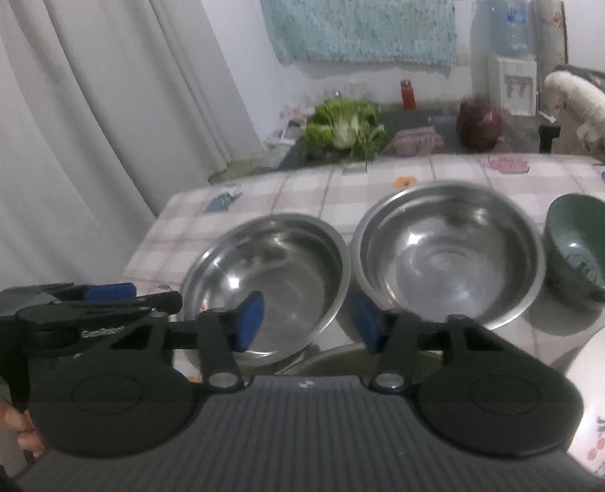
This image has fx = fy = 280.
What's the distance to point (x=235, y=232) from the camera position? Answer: 29.0 cm.
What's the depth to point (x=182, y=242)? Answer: 40.3 cm.
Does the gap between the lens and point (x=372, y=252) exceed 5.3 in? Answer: Yes.
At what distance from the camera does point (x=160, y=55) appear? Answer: 117.7 cm.
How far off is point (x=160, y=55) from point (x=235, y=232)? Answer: 150.7 cm.
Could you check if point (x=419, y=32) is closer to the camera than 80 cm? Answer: No.
